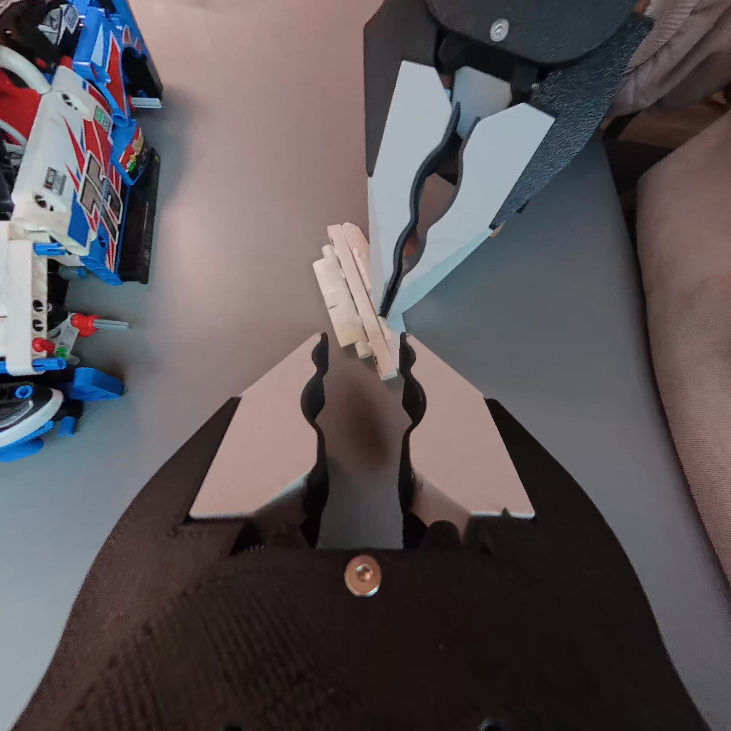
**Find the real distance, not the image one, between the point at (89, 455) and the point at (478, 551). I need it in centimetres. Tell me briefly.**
Approximately 16.6 cm.

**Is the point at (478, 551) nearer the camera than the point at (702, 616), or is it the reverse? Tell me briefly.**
The point at (478, 551) is closer.

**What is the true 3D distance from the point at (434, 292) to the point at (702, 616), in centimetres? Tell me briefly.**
I'd say 20.2 cm.

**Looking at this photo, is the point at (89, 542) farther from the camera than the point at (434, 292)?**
nope

